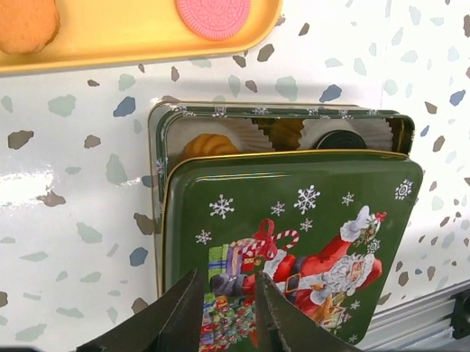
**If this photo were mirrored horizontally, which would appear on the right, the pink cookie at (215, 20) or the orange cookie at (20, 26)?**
the orange cookie

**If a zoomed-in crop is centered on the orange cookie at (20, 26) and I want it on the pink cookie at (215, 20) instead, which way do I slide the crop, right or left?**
right

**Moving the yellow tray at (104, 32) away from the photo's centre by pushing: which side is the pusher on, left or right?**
right

